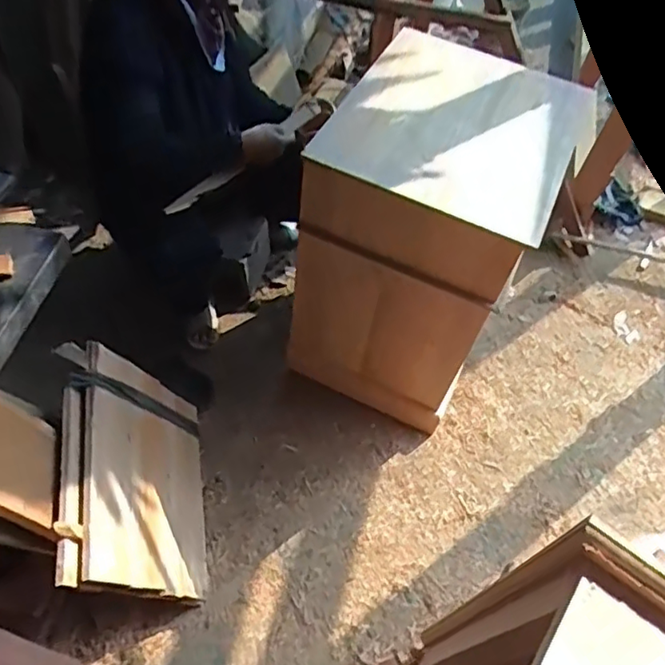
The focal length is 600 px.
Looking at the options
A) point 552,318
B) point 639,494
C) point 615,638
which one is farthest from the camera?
point 552,318

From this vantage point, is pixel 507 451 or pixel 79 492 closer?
pixel 79 492

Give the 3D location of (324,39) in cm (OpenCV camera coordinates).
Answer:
(-3.2, -112.1, 229.1)

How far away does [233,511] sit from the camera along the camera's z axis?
146.4 cm

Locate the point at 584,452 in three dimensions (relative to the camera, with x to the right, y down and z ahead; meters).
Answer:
(0.662, 0.316, 1.571)

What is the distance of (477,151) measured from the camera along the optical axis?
1.067m

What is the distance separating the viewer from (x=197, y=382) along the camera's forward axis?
69.14 inches

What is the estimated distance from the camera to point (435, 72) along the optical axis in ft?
3.936

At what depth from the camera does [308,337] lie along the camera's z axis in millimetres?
1564

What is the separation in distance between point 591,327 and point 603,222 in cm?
48.9

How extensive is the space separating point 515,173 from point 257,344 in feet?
3.048

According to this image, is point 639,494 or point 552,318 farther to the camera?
point 552,318

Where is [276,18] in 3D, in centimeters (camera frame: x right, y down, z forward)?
(-16.4, -91.3, 174.2)

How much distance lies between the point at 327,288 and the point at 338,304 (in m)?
0.050

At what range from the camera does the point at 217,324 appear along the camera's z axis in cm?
174.7

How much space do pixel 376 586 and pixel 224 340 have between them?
0.790m

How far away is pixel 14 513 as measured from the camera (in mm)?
978

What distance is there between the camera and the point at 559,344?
177.6 centimetres

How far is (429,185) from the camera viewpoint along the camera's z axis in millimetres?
1004

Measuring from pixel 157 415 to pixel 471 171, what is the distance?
2.876 feet

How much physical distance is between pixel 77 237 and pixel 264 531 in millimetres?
1246

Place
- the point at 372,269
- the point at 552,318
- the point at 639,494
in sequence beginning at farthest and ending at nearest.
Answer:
the point at 552,318 → the point at 639,494 → the point at 372,269
